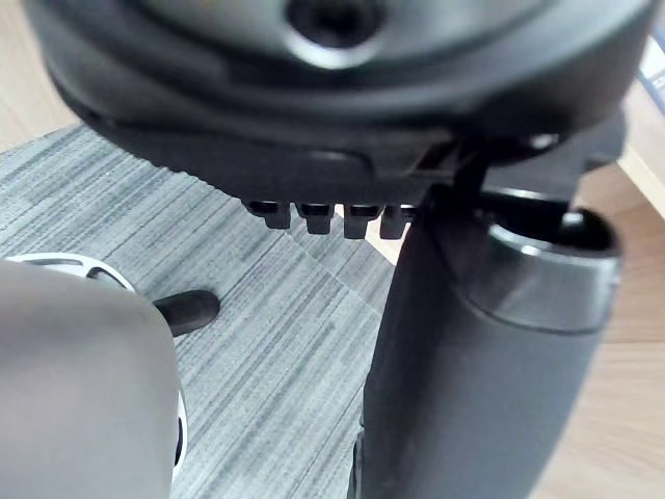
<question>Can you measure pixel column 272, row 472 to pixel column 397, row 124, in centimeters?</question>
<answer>approx 63.6 centimetres</answer>
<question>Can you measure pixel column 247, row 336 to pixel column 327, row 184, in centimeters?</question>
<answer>approx 55.0 centimetres</answer>
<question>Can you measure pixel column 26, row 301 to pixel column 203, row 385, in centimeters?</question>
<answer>approx 42.1 centimetres</answer>
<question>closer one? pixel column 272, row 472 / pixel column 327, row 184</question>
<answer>That would be pixel column 327, row 184.</answer>
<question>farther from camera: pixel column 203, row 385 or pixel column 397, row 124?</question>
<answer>Pixel column 203, row 385 is deeper.</answer>
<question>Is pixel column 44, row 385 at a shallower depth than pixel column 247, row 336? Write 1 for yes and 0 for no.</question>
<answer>1</answer>
